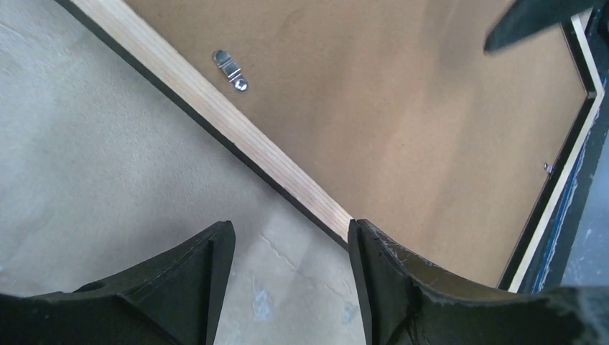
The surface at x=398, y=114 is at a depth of 8.6 inches.
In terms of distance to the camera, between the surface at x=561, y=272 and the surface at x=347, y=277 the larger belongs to the surface at x=561, y=272.
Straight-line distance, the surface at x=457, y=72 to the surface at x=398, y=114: 3.0 inches.
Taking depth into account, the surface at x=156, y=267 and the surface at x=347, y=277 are 5.9 inches apart.
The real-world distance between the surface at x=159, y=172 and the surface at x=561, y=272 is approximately 17.8 inches.
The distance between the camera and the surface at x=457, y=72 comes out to 9.8 inches.
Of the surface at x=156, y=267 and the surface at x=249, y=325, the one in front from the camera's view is the surface at x=156, y=267.
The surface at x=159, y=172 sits 5.9 inches from the camera.
